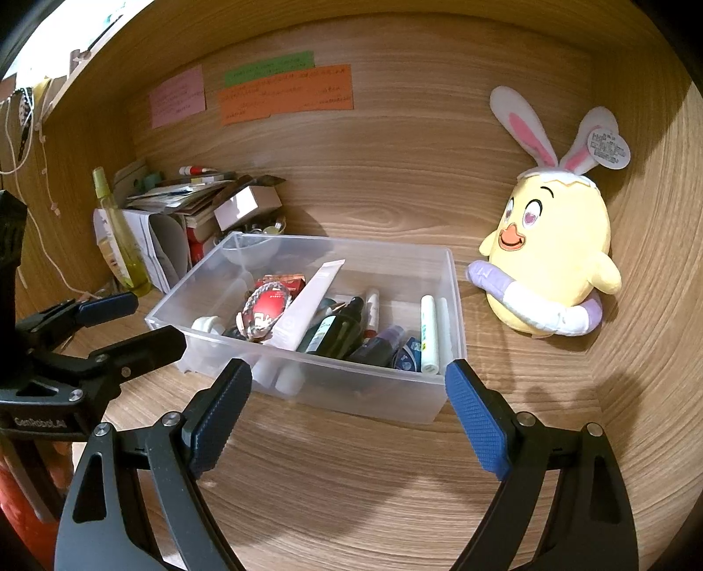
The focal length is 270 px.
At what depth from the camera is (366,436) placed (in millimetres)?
191

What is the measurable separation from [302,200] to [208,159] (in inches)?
7.35

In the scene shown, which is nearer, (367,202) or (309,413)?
(309,413)

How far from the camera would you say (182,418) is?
2.59 inches

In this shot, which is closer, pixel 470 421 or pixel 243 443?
pixel 470 421

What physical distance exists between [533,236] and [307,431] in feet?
0.839

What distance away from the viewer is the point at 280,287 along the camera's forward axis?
10.80 inches

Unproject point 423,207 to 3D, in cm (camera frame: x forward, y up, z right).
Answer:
(34.1, 11.4, 10.3)

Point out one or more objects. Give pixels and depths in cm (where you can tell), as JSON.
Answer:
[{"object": "dark green bottle", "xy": [336, 332], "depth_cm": 22.3}, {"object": "pale pink tube", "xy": [308, 303], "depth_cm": 25.4}, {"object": "white stick", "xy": [429, 334], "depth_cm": 24.0}, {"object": "clear plastic bin", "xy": [444, 387]}]

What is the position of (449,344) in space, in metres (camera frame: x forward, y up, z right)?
(0.197, -0.041, 0.080)

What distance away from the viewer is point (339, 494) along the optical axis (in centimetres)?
15.3

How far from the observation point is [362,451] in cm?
18.1

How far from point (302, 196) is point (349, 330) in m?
0.238

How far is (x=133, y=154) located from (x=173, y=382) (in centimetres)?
49.5

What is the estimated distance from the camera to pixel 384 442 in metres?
0.185

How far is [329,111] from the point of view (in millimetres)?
294

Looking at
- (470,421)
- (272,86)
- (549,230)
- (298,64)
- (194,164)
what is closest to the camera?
(470,421)

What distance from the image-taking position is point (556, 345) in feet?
0.785
